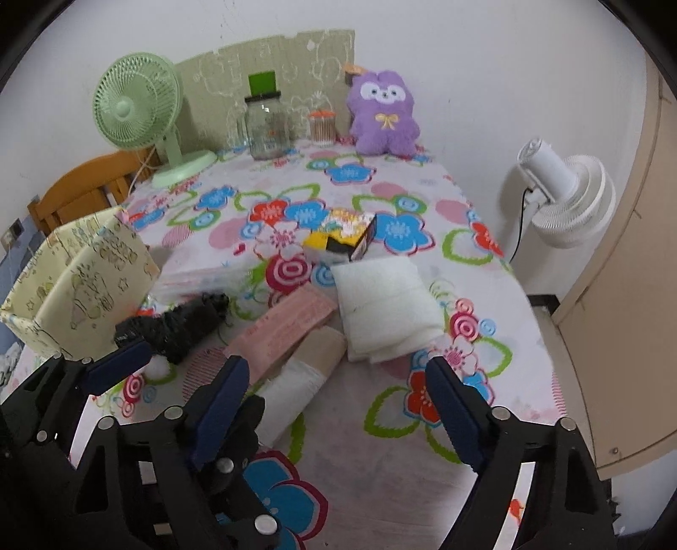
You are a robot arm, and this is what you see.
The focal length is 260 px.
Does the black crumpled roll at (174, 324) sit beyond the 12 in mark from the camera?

no

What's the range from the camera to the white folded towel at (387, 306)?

7.3 in

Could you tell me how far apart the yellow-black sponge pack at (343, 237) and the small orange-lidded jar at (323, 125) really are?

14.6 in

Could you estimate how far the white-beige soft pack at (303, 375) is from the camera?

6.6 in

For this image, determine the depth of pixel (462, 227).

11.4 in

